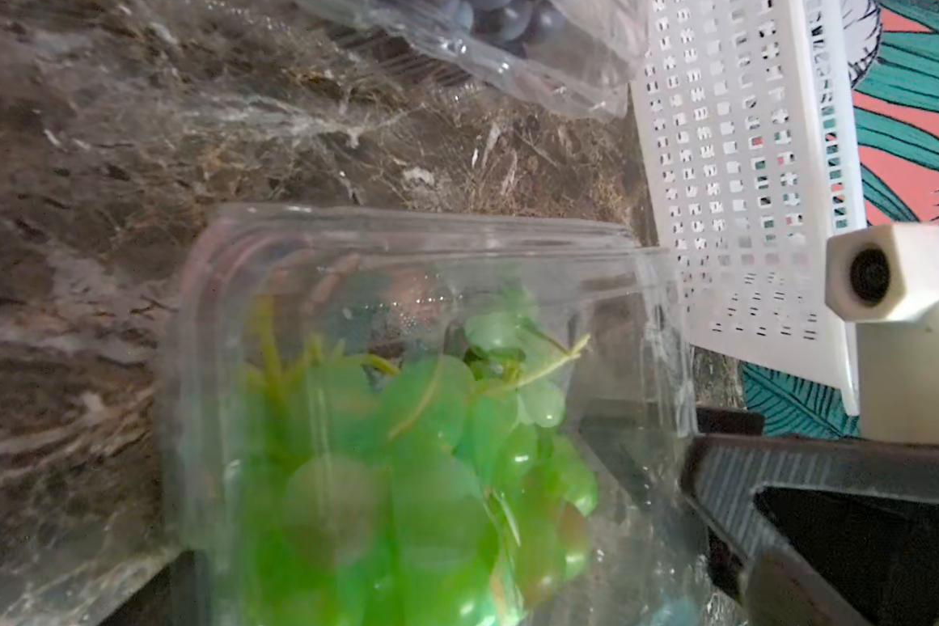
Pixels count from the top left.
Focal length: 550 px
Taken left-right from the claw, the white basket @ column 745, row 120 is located 14.6 cm right.
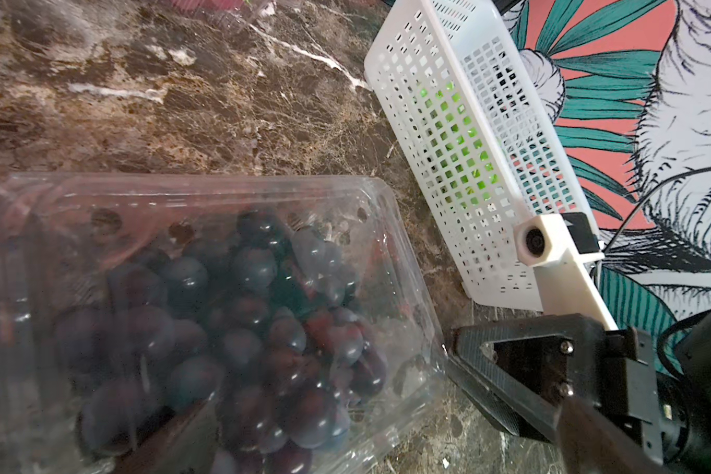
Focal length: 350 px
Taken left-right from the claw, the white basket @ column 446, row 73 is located 5.3 cm right.
